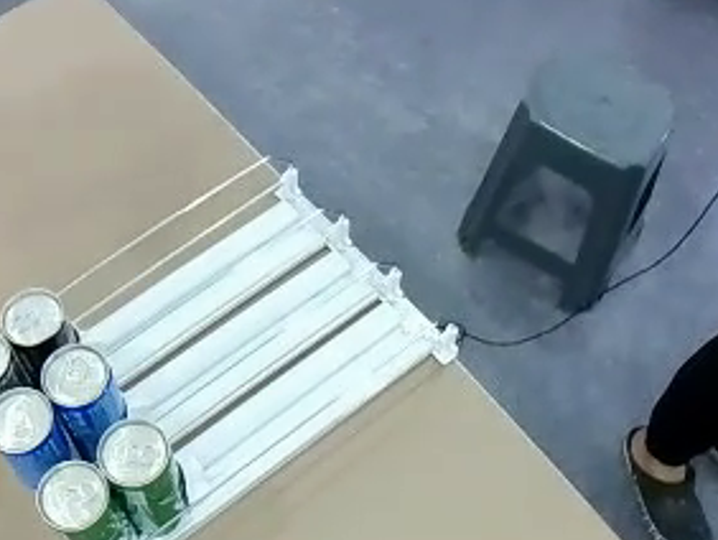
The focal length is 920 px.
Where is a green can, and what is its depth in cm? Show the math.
Location: (77, 508)
Opposite edges: (63, 537), (110, 494)
Size in pixels = √((110 - 63)² + (537 - 494)²) = 64 px
True size ≈ 4.5 cm
Distance = focal length × true size / size in pixels = 920 × 4.5 / 64 = 64.7 cm
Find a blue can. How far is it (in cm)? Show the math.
Location: (77, 380)
Opposite edges: (60, 414), (113, 384)
Size in pixels = √((113 - 60)² + (414 - 384)²) = 61 px
True size ≈ 4.5 cm
Distance = focal length × true size / size in pixels = 920 × 4.5 / 61 = 67.9 cm
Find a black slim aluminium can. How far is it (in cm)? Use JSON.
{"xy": [39, 329], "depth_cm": 69.3}
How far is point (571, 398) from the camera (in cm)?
180.6
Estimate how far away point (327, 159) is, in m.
2.014
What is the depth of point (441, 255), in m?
1.921
